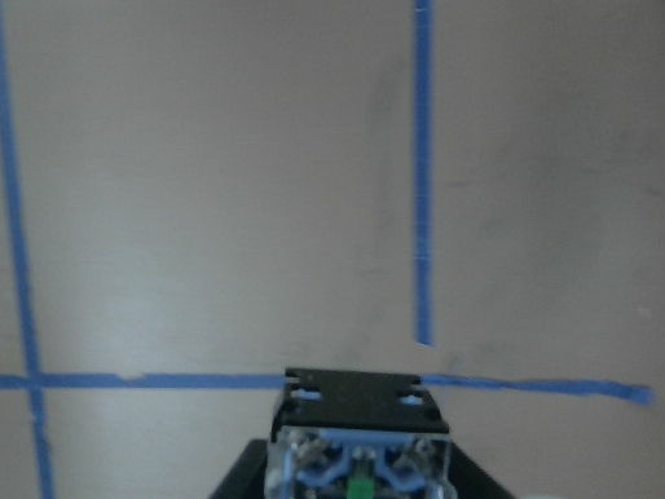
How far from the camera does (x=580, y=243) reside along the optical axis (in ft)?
1.160

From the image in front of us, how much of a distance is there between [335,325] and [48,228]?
0.182 meters

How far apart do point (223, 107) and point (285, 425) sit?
255 millimetres

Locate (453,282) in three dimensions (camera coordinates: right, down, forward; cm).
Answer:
(7.1, 1.9, 35.8)

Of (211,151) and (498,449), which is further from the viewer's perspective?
(498,449)

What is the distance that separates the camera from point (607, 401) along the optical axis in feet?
1.216

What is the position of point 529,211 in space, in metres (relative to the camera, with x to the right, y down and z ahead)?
(0.113, -0.022, 0.350)

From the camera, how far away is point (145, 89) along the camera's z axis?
0.338 m

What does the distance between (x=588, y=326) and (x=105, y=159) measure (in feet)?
0.985

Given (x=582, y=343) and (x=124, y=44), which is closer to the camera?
(x=124, y=44)

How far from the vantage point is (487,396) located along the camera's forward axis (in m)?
0.370

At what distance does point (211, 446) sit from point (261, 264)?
123mm

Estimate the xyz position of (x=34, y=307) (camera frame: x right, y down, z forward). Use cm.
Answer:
(-18.3, 3.5, 36.0)

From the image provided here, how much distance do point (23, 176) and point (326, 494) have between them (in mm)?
304

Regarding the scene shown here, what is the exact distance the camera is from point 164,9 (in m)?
0.330

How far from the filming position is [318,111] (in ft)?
1.116

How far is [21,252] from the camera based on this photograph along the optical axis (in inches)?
13.94

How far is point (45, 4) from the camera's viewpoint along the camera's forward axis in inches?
12.96

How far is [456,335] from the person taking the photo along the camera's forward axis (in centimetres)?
36.3

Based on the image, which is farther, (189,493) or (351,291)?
(189,493)

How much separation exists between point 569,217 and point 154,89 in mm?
248
